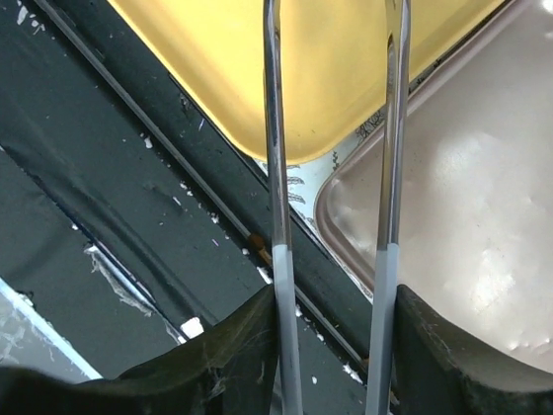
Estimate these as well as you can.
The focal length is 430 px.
[request] how far do I still have to push forward to be even with the yellow tray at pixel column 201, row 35
Tell me briefly.
[reply] Estimated 12 centimetres.
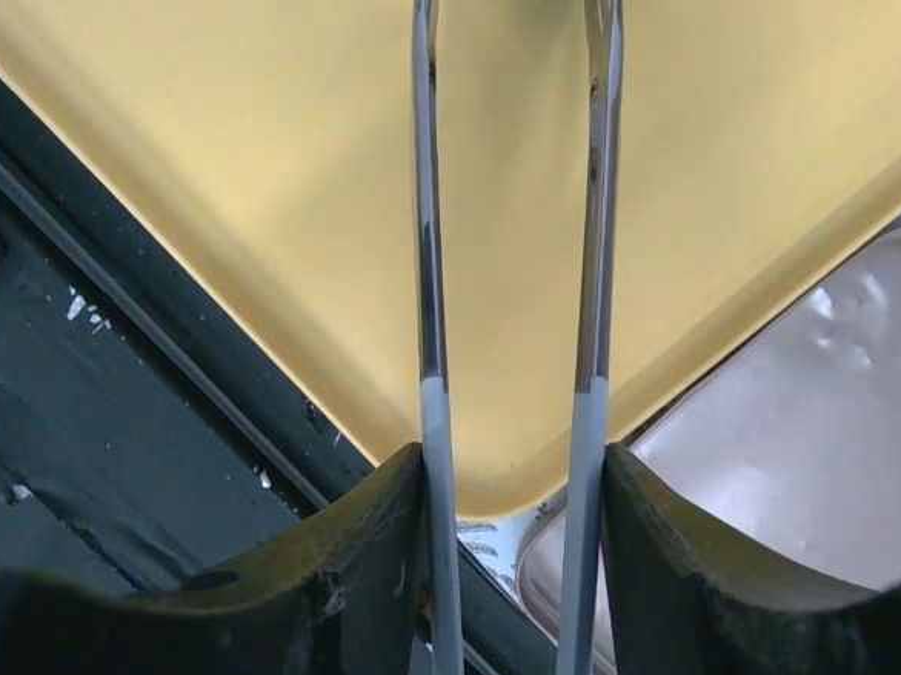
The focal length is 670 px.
[request] how far do I still have to push forward to be even with the tin tray at pixel column 226, row 106
Tell me briefly.
[reply] Estimated 10 centimetres.
